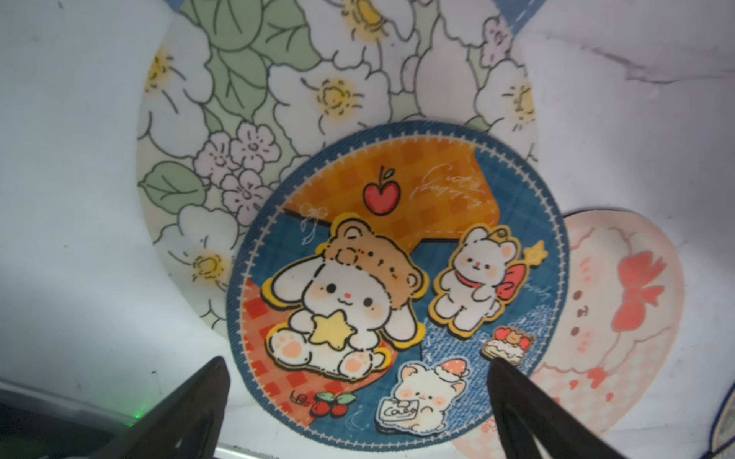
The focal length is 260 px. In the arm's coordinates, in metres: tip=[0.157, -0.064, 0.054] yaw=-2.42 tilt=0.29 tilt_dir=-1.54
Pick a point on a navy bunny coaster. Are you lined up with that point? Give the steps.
Navy bunny coaster: pixel (398, 286)
Where the gripper would land: (351, 318)
Offset right in the picture ≈ 0.024 m
Offset up in the picture ≈ 0.014 m
Picture right, in the arm's axes = (cos(yaw), sin(yaw)) = (cos(-2.42), sin(-2.42)) = (-0.751, -0.661)
Picture up, in the arm's axes = (-sin(yaw), cos(yaw)) = (0.661, -0.751)
Move = offset right × picture right + offset up × picture up = 0.024 × (-0.751, -0.661) + 0.014 × (0.661, -0.751) = (-0.009, -0.026) m
Goal = tip + move = (0.157, -0.064) + (-0.009, -0.026) = (0.148, -0.090) m
Length of the move = √((-0.009)² + (-0.026)²) = 0.028 m
Lined up (within 0.02 m)? 0.028 ≥ 0.02, so no
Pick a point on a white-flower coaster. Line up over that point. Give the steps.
White-flower coaster: pixel (278, 98)
Where the gripper would land: (351, 318)
Offset right in the picture ≈ -0.026 m
Offset up in the picture ≈ 0.093 m
Picture right, in the arm's axes = (cos(yaw), sin(yaw)) = (cos(-2.42), sin(-2.42)) = (-0.751, -0.661)
Picture up, in the arm's axes = (-sin(yaw), cos(yaw)) = (0.661, -0.751)
Move = offset right × picture right + offset up × picture up = -0.026 × (-0.751, -0.661) + 0.093 × (0.661, -0.751) = (0.081, -0.053) m
Goal = tip + move = (0.157, -0.064) + (0.081, -0.053) = (0.238, -0.117) m
Length of the move = √(0.081² + (-0.053)²) = 0.097 m
Lined up before the move (within 0.02 m)? 0.097 ≥ 0.02, so no
